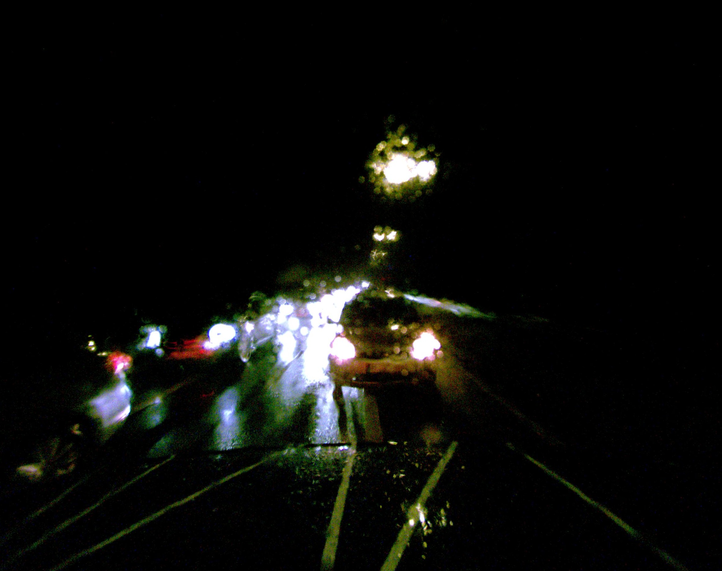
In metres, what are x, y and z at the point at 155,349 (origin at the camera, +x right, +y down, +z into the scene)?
(-3.88, 1.20, 5.56)

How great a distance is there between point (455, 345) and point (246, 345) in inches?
208

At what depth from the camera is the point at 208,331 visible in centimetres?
577

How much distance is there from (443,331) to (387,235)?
4299 centimetres

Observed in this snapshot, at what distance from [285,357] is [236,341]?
5.31ft

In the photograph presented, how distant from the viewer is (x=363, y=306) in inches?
223

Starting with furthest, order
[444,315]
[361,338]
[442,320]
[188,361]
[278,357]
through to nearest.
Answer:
1. [444,315]
2. [442,320]
3. [278,357]
4. [188,361]
5. [361,338]

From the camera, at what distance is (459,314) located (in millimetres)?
10575

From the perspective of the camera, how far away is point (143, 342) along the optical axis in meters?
5.42

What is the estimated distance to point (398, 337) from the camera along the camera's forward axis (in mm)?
4594

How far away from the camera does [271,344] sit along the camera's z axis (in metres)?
8.82

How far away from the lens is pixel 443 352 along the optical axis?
7.38 meters

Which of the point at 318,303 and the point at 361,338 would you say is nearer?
the point at 361,338

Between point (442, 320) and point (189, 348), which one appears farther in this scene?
point (442, 320)

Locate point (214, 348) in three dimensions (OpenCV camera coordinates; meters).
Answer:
(-2.88, 1.23, 5.80)

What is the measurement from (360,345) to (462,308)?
7111 millimetres

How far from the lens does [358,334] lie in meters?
4.67

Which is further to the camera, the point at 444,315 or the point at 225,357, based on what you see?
the point at 444,315

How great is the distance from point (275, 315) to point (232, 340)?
9.24 feet

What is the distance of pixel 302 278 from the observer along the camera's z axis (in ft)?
29.2

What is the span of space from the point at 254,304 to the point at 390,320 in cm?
375

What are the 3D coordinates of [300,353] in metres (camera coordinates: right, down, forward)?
(-1.60, 1.78, 7.83)

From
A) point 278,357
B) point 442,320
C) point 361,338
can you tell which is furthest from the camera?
point 442,320
